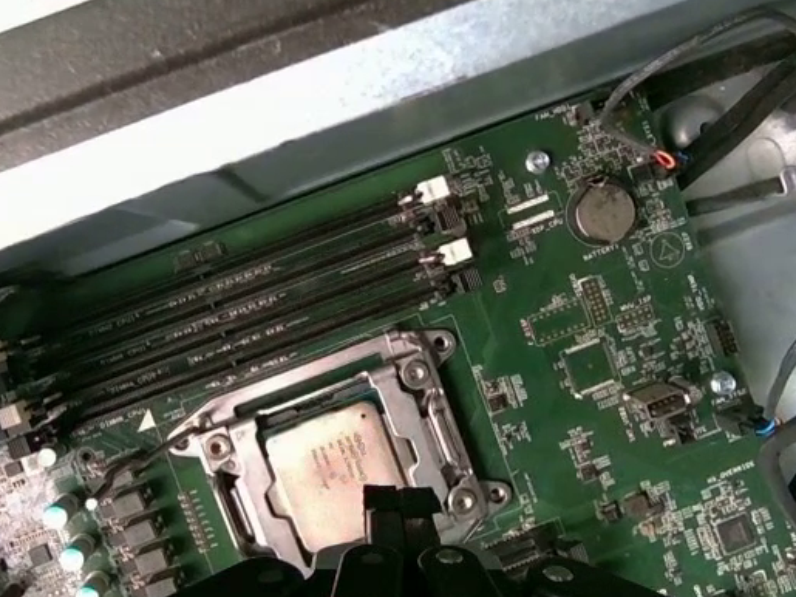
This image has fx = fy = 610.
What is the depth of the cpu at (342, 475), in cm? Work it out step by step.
Real span ≈ 4.4 cm
Edges: (269, 504), (394, 455)
Span in the image = sqrt((394 - 269)^2 + (504 - 455)^2) = 134 px
Depth = focal length * real span / span in the image = 610 * 4.4 / 134 = 20.0 cm
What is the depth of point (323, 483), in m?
0.200
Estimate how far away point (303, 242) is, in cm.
20.3
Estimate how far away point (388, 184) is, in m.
0.205
